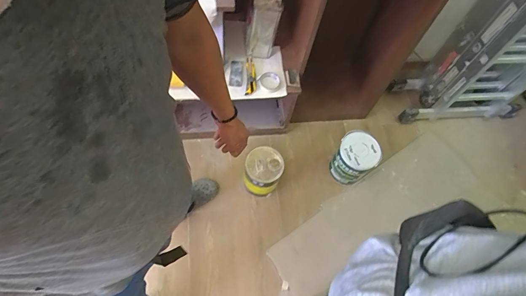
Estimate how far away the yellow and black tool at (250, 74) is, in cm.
135.0
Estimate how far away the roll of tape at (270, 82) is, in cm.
133.2
